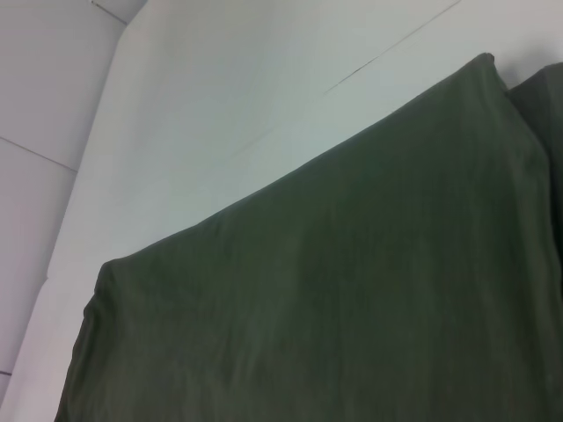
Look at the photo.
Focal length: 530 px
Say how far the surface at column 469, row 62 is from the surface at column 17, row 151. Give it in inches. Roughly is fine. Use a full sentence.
The segment joining the surface at column 469, row 62 and the surface at column 17, row 151 has a length of 35in.

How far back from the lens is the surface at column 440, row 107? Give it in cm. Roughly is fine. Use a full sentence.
The range from the camera to the surface at column 440, row 107 is 32cm.

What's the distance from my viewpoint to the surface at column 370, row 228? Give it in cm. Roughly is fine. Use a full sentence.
Along the camera's viewing axis, the surface at column 370, row 228 is 33cm out.

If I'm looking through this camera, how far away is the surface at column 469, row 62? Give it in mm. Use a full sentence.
Seen from the camera, the surface at column 469, row 62 lies at a depth of 317mm.

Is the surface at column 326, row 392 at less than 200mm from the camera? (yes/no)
no

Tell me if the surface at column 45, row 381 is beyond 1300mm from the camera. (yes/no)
no

